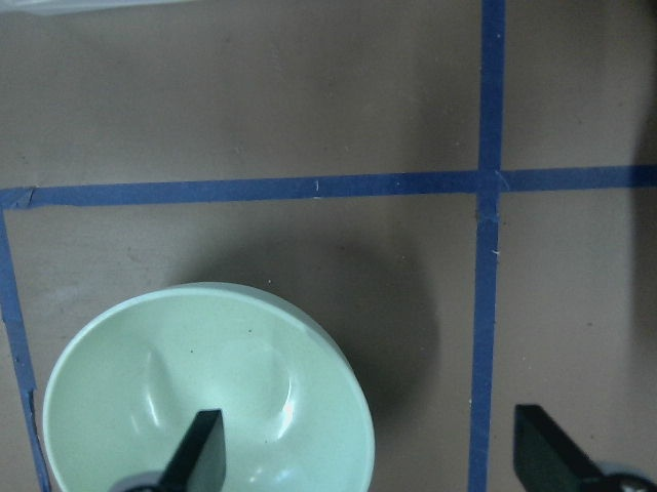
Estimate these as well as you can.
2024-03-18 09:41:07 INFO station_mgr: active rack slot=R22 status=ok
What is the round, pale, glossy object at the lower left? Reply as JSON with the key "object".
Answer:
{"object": "bowl"}
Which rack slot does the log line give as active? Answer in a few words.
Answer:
Slot R22
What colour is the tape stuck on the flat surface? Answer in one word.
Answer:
Blue
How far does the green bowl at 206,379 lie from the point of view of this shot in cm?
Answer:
24.3 cm.
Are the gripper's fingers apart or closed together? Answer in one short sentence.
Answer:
The gripper's fingers are apart.
